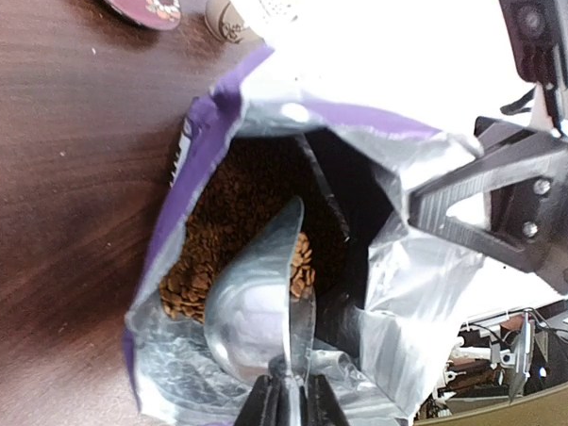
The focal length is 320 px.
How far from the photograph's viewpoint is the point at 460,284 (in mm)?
137

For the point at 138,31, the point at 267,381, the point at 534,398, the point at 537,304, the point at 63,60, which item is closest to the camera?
the point at 267,381

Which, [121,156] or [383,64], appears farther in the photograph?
[383,64]

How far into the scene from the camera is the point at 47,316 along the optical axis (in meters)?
0.138

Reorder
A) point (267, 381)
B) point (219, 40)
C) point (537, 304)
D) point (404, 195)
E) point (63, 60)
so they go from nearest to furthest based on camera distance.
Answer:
point (267, 381)
point (404, 195)
point (63, 60)
point (219, 40)
point (537, 304)

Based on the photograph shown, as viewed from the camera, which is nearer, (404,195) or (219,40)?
(404,195)

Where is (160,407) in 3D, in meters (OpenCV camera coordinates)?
(-0.077, 0.119, 0.161)

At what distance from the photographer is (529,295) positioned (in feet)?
2.075

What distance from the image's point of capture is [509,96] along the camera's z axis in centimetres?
57.3

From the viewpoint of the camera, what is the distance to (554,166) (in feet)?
0.332

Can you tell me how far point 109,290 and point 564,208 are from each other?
0.261m

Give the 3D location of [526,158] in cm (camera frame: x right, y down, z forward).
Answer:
(10.0, -2.4, 10.4)

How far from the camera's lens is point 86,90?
0.208m

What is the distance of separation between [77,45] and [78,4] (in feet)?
0.186

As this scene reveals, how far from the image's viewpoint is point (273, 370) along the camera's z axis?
87mm

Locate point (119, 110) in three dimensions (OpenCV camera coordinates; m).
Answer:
(-0.140, -0.088, 0.236)

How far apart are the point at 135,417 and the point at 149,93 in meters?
0.276

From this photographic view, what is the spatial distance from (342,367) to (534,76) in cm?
18.1

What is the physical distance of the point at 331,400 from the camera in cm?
7.3

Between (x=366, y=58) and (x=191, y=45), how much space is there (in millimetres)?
459

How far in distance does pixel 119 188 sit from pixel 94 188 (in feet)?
0.073

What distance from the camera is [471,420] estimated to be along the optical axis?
2.019m

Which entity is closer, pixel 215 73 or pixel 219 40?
pixel 215 73
